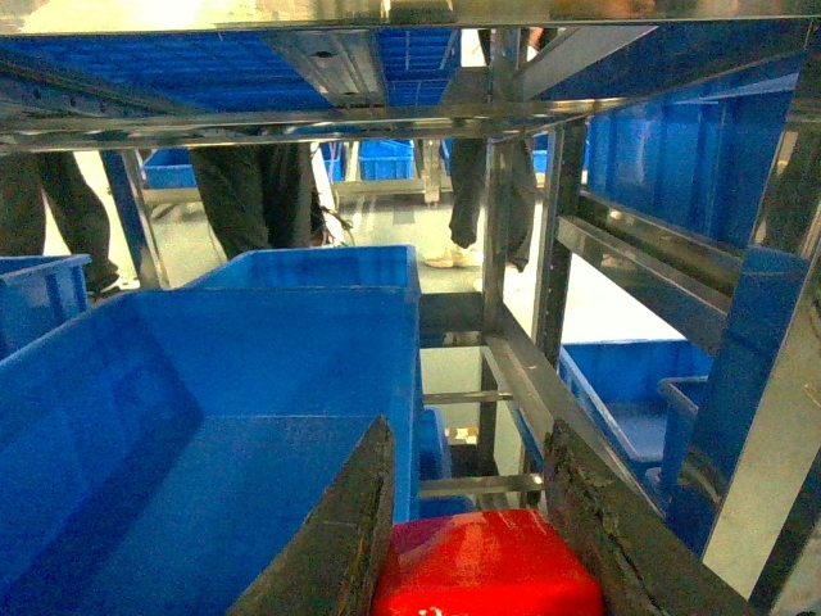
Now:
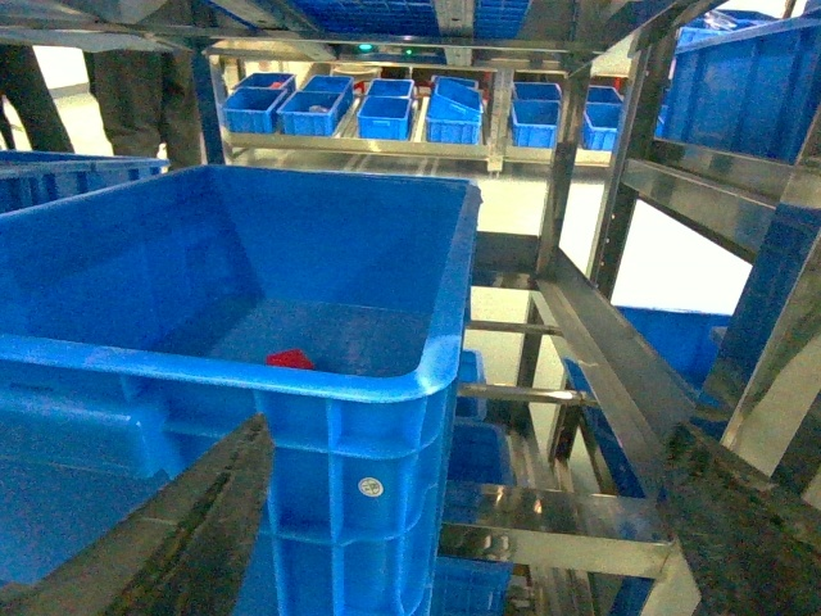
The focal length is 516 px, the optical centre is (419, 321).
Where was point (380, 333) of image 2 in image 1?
[332, 446]
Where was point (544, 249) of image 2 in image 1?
[489, 306]
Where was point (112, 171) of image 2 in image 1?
[24, 283]
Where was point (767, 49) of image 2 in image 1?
[674, 116]
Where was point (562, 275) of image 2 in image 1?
[509, 331]
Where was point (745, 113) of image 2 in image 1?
[662, 173]
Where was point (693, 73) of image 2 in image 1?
[609, 129]
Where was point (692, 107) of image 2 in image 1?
[612, 161]
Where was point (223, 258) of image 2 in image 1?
[156, 384]
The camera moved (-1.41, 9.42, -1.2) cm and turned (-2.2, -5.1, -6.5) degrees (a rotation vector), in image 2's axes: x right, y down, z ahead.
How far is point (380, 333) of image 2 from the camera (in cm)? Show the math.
Same point in image 1: (332, 446)
Lens distortion: small
Corrected for the turn = (332, 446) rotated by (2.2, 5.1, 6.5) degrees = (367, 416)
Shift in y = 416 - 333 = 83 px
Pixels from centre = 416 - 321 = 95 px
Depth = (focal length × move down - pixels from centre × move ahead) / shift = (516 × 9.42 - 95 × (-1.2)) / 83 = (4860.72 - (-114)) / 83 = 4974.72 / 83 = 59.9 cm
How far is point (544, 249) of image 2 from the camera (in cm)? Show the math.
Same point in image 1: (489, 306)
Lens distortion: small
Corrected for the turn = (489, 306) rotated by (2.2, 5.1, 6.5) degrees = (539, 297)
Shift in y = 297 - 249 = 48 px
Pixels from centre = 297 - 321 = -24 px
Depth = (focal length × move down - pixels from centre × move ahead) / shift = (516 × 9.42 - (-24) × (-1.2)) / 48 = (4860.72 - 28.8) / 48 = 4831.92 / 48 = 100.7 cm
